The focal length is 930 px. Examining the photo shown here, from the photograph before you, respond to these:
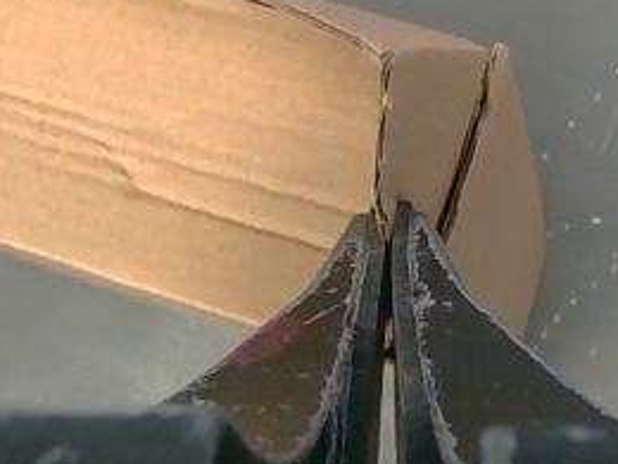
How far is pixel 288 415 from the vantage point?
3.02 inches

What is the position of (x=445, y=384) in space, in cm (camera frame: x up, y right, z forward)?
(-1.3, 1.2, 8.3)

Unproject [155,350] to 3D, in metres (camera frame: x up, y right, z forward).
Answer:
(-0.045, -0.058, 0.378)

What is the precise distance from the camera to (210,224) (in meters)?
0.189

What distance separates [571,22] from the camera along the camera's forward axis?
13.70 inches

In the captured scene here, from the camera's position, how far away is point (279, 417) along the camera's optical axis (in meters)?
0.076

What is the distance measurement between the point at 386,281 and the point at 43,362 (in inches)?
11.74

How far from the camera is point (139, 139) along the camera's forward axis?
0.195 metres

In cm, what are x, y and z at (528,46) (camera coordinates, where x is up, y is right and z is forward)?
(7.2, 8.6, 35.2)

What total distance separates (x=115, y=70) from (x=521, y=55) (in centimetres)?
20.1

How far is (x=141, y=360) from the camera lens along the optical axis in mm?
380

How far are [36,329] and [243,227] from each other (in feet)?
0.771

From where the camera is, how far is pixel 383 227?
141mm

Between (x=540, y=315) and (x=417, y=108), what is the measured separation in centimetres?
19.3

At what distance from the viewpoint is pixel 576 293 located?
330mm

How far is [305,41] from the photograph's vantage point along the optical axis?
183 millimetres
